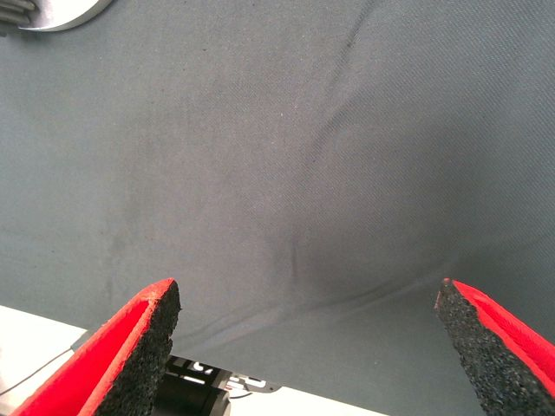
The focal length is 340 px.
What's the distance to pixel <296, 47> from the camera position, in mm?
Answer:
155
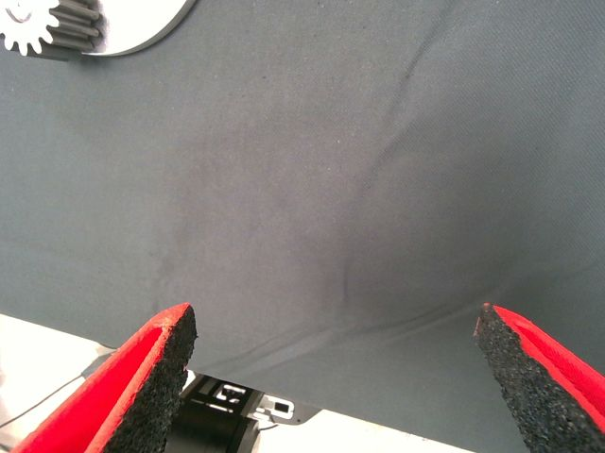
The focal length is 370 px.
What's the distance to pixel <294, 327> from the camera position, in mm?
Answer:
225
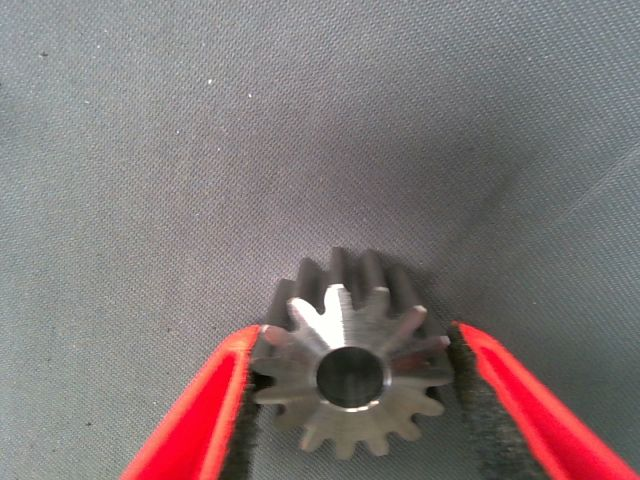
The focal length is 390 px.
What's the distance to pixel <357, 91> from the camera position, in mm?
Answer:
86
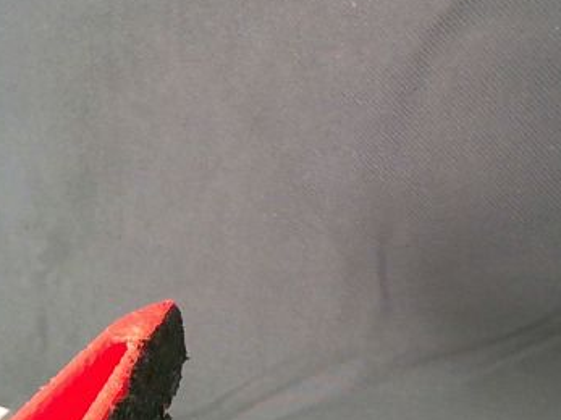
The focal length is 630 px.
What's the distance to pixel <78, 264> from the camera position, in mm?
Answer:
224
